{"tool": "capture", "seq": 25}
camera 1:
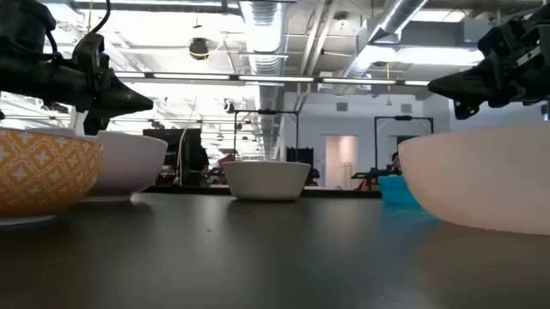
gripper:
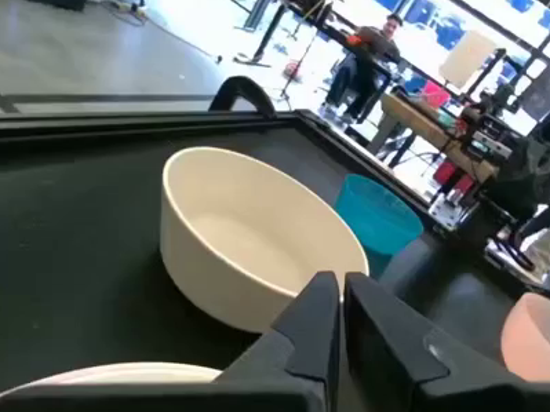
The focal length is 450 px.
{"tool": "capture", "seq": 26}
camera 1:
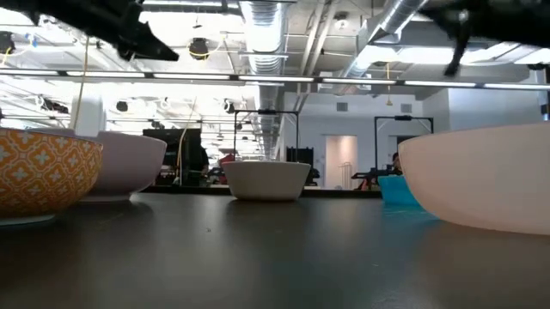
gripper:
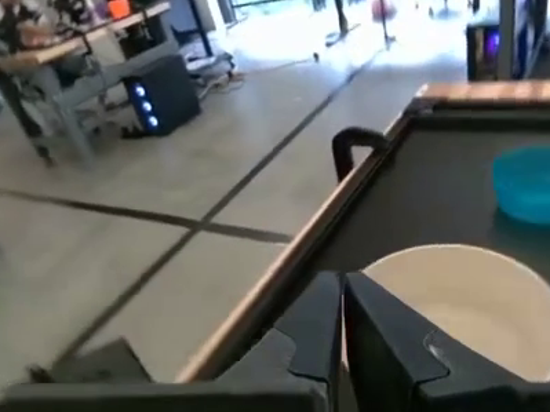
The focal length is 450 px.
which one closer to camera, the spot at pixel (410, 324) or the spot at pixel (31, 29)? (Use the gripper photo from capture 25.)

spot at pixel (410, 324)

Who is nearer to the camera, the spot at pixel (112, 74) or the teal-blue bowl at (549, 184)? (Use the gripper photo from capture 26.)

teal-blue bowl at (549, 184)

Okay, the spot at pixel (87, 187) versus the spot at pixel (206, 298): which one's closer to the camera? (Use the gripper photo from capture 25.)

spot at pixel (206, 298)

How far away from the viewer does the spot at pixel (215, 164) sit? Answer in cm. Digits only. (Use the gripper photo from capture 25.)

39.3

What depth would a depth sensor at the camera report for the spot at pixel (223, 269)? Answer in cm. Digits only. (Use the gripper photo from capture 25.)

28.1

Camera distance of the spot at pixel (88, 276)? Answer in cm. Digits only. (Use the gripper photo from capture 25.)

30.5

